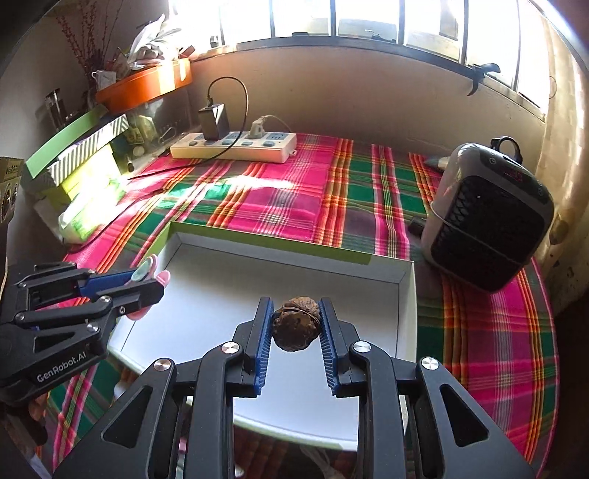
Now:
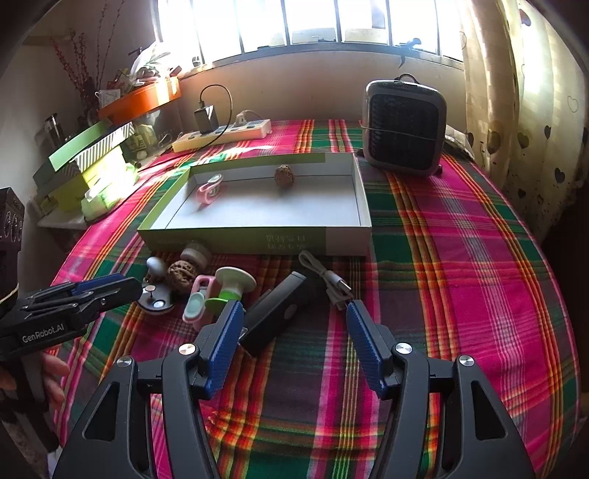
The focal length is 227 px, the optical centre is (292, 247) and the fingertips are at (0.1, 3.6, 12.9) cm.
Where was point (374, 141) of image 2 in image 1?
[444, 237]
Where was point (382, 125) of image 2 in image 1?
[464, 222]
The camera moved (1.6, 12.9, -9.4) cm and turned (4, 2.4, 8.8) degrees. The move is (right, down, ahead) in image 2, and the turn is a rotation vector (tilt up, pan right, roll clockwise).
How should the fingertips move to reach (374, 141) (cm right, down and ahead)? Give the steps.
Same point in image 1: (444, 237)
Lens distortion: too large to triangulate
Depth ≈ 27.0 cm
Right of the camera ≈ 11.1 cm
Down from the camera ≈ -14.4 cm
Offset = (right, down, depth) − fingertips = (11.1, -14.4, 27.0) − (0.1, 3.6, 12.9) = (11.0, -18.0, 14.1) cm
Between the fingers? no
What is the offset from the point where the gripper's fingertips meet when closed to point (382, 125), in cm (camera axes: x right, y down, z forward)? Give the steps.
Same point in image 1: (464, 222)
Lens distortion: too large to triangulate
Depth ≈ 24.9 cm
Right of the camera ≈ 11.7 cm
Down from the camera ≈ -16.0 cm
Offset = (right, down, depth) − fingertips = (11.7, -16.0, 24.9) − (0.1, 3.6, 12.9) = (11.6, -19.6, 12.0) cm
Between the fingers? no
